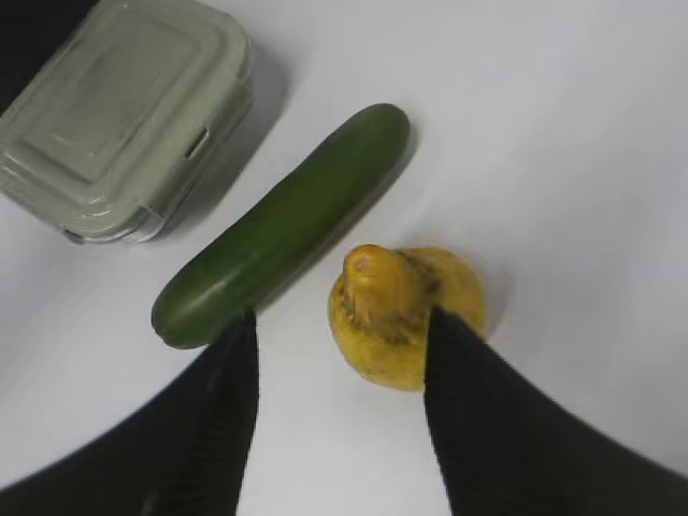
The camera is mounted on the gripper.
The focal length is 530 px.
The Euclidean distance from the lunch box at [118, 119] to the surface at [243, 301] measures 11 centimetres.
The distance of the surface at [195, 200] from the surface at [628, 341] is about 25 centimetres.
Seen from the camera, the lunch box at [118, 119] lies at a depth of 27 centimetres.
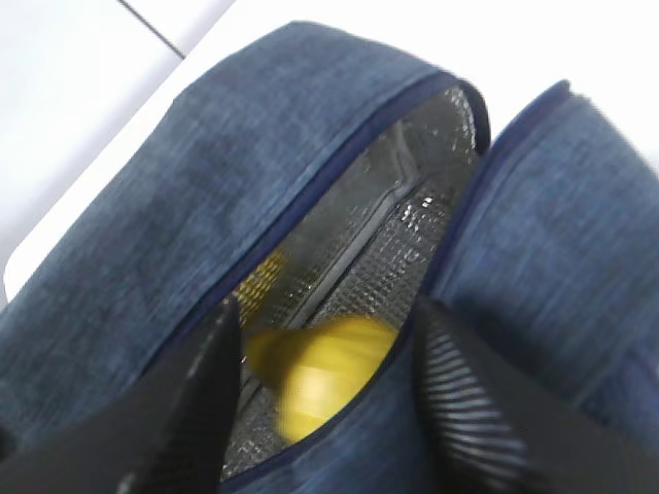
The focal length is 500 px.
The Euclidean distance from the surface at [80, 191] to the surface at [230, 311] measures 56 centimetres.
The distance of the surface at [628, 49] from the surface at [574, 84] is about 4 centimetres.
Seen from the camera, the surface at [574, 84] lies at a depth of 33 centimetres.
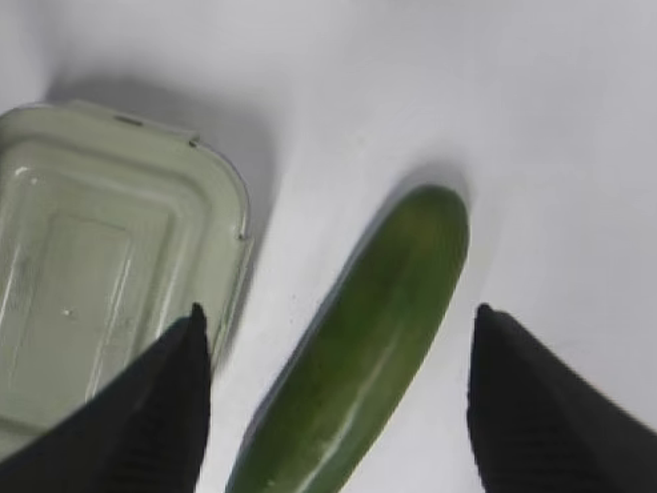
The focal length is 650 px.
The Euclidean distance from the cucumber at [356, 365] to the surface at [568, 249] measures 11 centimetres.
The distance of the surface at [72, 304] from the surface at [495, 135] is about 19 centimetres.
Seen from the camera, the cucumber at [356, 365] lies at a depth of 26 centimetres.
